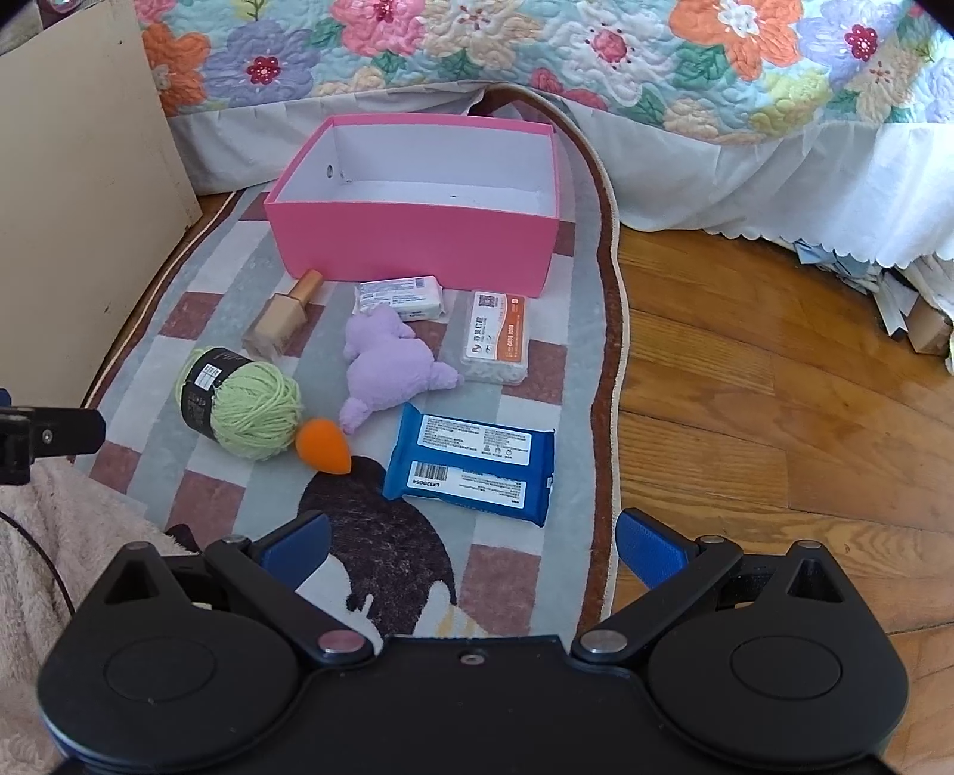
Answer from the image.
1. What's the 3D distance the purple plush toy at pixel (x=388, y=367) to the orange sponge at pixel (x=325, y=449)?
~8.6cm.
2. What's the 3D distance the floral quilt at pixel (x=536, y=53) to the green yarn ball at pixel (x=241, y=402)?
~48.8cm.
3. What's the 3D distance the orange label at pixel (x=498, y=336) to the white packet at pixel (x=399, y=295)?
~10.9cm.
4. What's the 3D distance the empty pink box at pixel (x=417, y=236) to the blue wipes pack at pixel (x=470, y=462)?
~21.7cm.
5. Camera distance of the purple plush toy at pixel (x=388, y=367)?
~36.7cm.
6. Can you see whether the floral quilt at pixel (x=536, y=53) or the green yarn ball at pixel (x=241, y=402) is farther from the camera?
The floral quilt.
